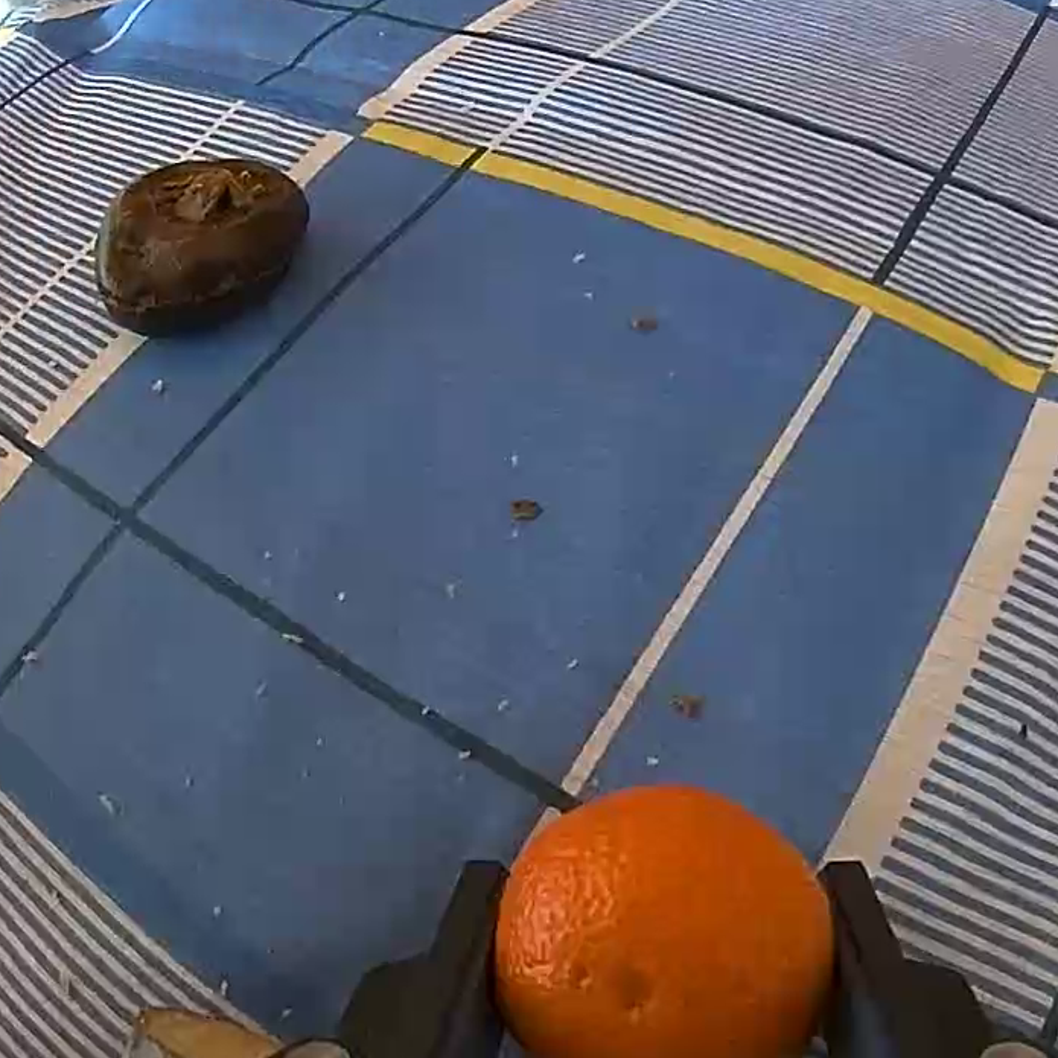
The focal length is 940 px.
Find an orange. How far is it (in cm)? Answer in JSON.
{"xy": [659, 932], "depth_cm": 9.0}
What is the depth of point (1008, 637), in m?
0.139
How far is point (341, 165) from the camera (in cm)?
18.8
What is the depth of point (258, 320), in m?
0.168
